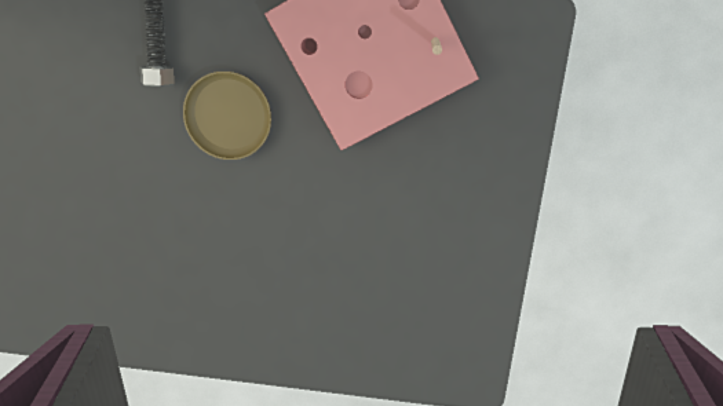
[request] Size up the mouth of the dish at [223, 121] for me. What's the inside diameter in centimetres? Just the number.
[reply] 5.5
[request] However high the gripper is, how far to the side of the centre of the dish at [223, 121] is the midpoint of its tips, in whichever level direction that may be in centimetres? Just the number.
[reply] 12.0
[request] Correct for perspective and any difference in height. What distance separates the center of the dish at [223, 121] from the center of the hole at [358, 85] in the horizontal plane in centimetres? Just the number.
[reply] 8.8
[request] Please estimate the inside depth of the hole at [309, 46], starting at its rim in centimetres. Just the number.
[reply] 1.6
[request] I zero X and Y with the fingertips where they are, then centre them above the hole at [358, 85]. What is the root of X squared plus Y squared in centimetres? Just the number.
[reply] 3.2
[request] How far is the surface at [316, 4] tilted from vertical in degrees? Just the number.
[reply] 90
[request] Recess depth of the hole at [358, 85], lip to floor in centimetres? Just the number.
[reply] 0.5
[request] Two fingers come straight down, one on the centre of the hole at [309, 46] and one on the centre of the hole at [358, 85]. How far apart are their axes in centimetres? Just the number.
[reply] 3.7
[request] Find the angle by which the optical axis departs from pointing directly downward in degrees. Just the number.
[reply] 18
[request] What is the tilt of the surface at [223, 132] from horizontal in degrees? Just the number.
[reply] 0
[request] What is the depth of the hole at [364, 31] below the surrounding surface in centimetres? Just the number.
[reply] 0.8
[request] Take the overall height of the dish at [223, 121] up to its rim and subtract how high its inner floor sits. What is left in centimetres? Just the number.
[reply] 0.7
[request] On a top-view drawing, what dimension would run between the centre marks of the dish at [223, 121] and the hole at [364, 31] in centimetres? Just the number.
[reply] 10.4
